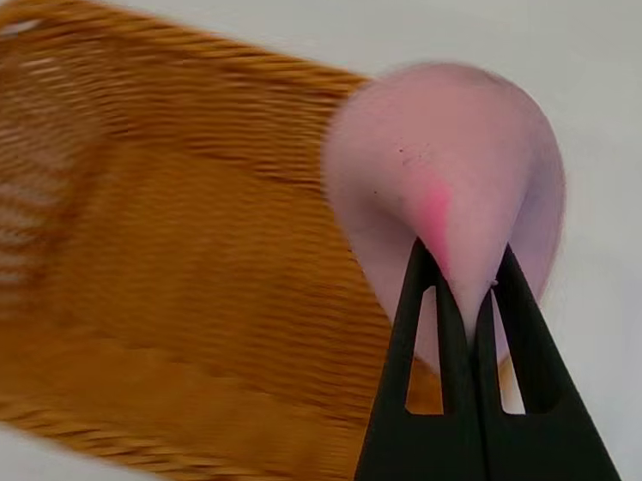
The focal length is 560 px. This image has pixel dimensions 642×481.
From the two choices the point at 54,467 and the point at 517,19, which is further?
the point at 517,19

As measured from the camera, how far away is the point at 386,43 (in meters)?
0.377

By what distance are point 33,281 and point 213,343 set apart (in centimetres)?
10.9

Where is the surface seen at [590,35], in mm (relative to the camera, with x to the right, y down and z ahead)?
(185, -142, 363)

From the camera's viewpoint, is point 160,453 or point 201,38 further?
point 201,38

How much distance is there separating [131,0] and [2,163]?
15.9 centimetres

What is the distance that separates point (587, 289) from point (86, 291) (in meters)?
0.293

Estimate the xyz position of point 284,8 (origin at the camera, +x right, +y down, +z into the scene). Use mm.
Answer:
(-23, -160, 395)

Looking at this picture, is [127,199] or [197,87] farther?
[127,199]

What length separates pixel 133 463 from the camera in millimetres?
226

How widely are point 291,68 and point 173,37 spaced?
0.198ft

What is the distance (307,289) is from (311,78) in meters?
0.119

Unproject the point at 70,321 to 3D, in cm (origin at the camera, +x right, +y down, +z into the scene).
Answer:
(-14.0, 4.6, 33.7)

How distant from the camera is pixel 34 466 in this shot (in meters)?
0.316

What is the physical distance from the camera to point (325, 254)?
330 millimetres

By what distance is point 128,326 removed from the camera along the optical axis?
1.087 feet

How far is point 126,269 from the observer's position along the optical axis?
1.125 feet

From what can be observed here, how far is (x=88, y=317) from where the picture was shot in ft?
1.102

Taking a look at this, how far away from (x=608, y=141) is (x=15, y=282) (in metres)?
0.363

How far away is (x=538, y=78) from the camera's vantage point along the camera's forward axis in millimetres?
356

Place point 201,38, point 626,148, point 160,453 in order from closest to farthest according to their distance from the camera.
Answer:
point 160,453
point 201,38
point 626,148

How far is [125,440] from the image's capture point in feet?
0.751

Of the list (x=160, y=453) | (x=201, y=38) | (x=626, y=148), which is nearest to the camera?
(x=160, y=453)
